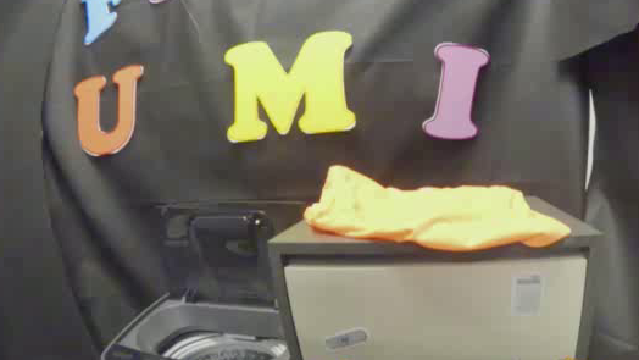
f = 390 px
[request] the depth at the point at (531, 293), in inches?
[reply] Looks like 14.0 in.
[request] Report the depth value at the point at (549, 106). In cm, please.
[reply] Estimated at 86.6 cm.
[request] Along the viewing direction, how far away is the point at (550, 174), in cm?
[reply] It's 88.1 cm away.
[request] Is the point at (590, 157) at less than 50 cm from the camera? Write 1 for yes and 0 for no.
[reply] 0
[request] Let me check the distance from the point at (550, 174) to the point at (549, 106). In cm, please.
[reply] Best guess: 20.6 cm.
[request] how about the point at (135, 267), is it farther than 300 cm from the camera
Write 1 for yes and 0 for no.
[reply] 0
